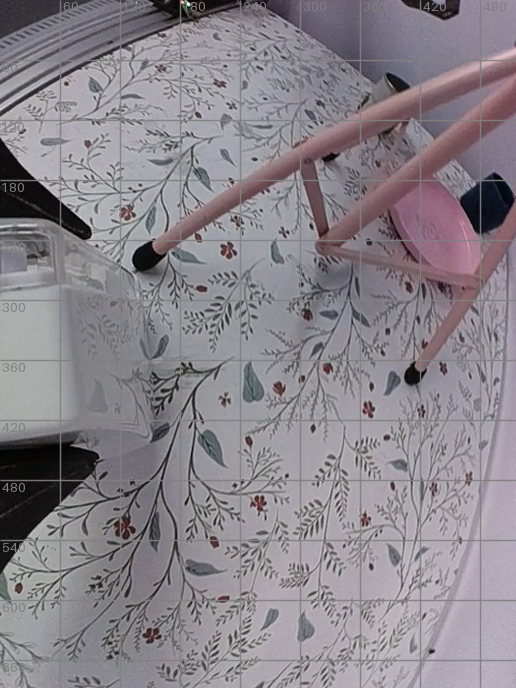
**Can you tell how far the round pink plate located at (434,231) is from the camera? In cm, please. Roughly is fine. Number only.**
48

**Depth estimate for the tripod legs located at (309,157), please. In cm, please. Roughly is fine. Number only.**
19

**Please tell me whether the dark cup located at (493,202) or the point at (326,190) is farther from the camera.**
dark cup located at (493,202)

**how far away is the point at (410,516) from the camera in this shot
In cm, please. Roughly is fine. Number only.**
33

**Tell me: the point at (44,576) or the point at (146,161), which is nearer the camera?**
point at (44,576)

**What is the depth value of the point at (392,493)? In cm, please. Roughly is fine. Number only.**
33

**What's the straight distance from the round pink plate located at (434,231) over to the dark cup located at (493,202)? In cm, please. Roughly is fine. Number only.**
16

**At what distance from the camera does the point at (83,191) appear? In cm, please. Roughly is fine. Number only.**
27

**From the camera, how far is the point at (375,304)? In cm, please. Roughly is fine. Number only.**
39

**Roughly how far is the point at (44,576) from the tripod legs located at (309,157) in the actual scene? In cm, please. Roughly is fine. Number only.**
32

